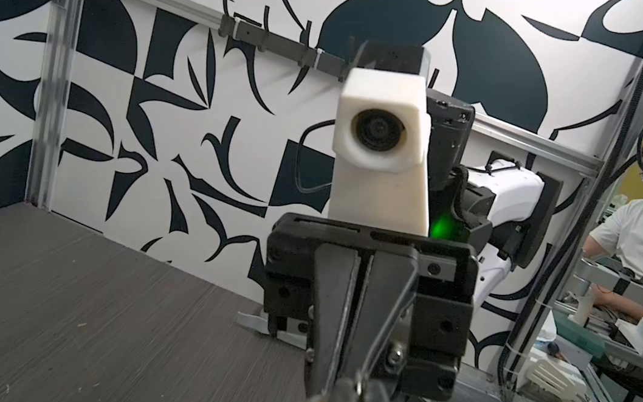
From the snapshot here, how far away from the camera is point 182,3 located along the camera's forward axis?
74.4 cm

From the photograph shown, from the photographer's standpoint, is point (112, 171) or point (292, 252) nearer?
point (292, 252)

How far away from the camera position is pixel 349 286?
163 mm

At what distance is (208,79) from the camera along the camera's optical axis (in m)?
0.793

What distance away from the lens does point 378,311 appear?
0.509ft

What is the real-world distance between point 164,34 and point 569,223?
82.4cm

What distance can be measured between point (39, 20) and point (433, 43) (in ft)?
2.374

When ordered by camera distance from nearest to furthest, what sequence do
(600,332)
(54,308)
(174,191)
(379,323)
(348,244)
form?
(379,323) < (348,244) < (54,308) < (174,191) < (600,332)

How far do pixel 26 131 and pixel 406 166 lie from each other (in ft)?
3.047

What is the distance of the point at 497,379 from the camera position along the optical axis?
798mm

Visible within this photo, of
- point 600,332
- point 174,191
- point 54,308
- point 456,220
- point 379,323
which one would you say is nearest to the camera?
point 379,323

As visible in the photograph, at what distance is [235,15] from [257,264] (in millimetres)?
460

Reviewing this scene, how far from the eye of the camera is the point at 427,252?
19.3 cm

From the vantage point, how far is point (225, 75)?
2.573 feet

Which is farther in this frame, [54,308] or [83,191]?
[83,191]

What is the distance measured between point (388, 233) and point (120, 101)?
80.5 cm

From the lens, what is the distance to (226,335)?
703 millimetres

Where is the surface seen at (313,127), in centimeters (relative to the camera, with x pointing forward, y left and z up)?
(77.5, 1.0, 13.4)

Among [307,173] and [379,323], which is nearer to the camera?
[379,323]

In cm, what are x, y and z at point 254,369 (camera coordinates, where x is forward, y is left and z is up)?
(65.8, 9.9, -24.1)

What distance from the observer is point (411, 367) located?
19.0 centimetres

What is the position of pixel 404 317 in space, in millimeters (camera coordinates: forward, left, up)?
(177, -37, -47)

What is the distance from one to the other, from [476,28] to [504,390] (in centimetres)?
63.6
